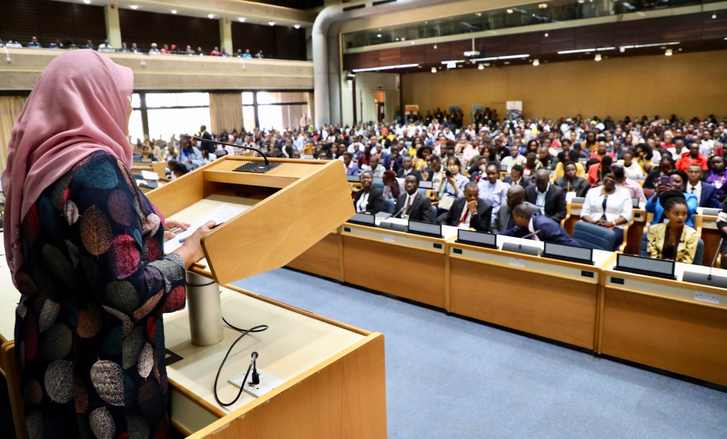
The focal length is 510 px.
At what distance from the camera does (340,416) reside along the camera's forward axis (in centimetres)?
158

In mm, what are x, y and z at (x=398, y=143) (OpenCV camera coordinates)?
(766, -1629, 10945)

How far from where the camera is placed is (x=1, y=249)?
10.3 feet

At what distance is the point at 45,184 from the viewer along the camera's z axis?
119 cm

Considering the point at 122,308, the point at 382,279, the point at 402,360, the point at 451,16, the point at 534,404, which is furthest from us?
the point at 451,16

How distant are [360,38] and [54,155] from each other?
20394mm

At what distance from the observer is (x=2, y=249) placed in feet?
10.2

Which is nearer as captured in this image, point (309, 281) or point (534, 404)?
point (534, 404)

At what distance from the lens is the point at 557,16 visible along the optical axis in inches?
597

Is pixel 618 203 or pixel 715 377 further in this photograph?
pixel 618 203

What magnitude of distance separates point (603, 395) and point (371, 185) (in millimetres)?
3612

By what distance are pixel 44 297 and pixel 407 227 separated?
134 inches

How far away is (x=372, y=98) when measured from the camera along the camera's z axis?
23984 mm

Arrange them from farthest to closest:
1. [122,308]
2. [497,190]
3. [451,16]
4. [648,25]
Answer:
[451,16], [648,25], [497,190], [122,308]

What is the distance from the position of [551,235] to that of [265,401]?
3246 mm

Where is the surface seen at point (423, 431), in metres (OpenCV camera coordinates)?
(0.33, 1.16, 2.76)

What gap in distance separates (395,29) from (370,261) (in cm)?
1632

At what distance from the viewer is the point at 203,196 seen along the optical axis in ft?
6.89

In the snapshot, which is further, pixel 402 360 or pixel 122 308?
pixel 402 360

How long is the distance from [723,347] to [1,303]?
12.6 feet

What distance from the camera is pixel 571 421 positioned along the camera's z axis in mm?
2820

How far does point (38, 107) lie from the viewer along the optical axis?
124 centimetres

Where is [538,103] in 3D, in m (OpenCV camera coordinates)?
(7.59, -5.04, 22.06)
